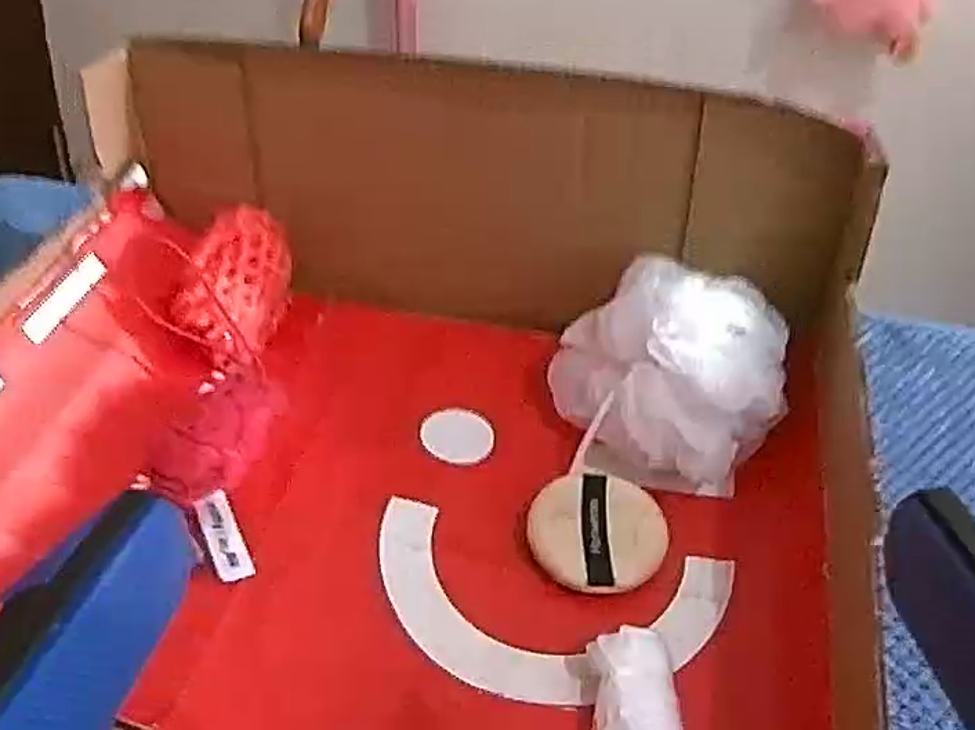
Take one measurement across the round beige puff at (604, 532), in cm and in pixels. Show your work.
True span ≈ 5.2 cm
Endpoints: (526, 532), (667, 532)
Span in pixels = 667 - 526 = 141 px
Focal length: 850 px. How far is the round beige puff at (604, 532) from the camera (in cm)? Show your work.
Distance from the camera = focal length * true span / span in pixels = 850 * 5.2 / 141 = 31.3 cm
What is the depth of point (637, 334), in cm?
33.0
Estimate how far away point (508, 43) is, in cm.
121.0
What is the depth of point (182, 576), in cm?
10.2
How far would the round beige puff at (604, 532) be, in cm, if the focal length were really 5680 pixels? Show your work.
Distance from the camera = focal length * true span / span in pixels = 5680 * 5.2 / 141 = 209.5 cm
